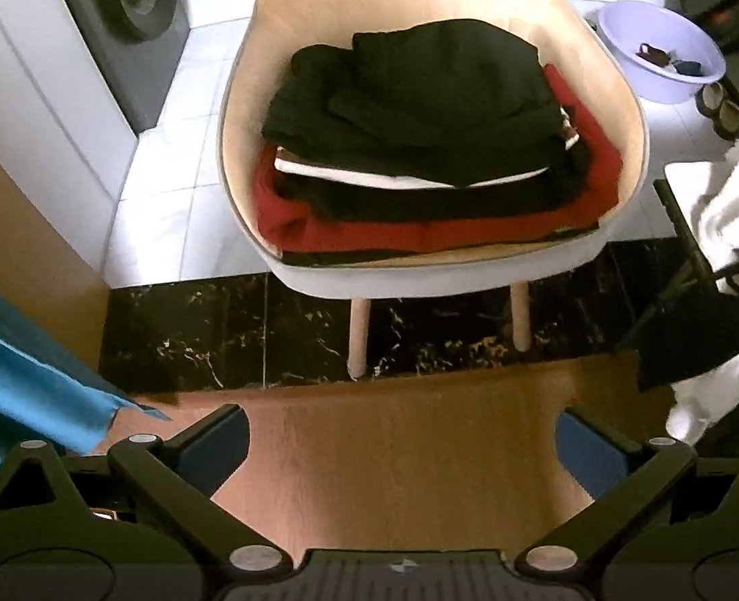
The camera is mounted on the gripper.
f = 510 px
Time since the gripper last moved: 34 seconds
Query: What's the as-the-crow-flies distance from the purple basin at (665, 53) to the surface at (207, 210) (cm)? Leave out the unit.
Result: 158.2
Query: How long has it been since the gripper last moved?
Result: 34 seconds
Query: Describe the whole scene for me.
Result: A stack of folded clothes, mostly black and red, sits on a rounded chair with wooden legs. The floor changes from wood in front to a dark marbled strip and then white tiles, with a purple basin and some shoes at the upper right. Blue fabric hangs at the left, white fabric is at the right, and two gripper jaws reach in from the bottom.
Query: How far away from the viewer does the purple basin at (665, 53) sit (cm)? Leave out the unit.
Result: 139.8
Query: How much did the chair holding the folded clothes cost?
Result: The photo doesn't show what the chair cost, so I can't tell.
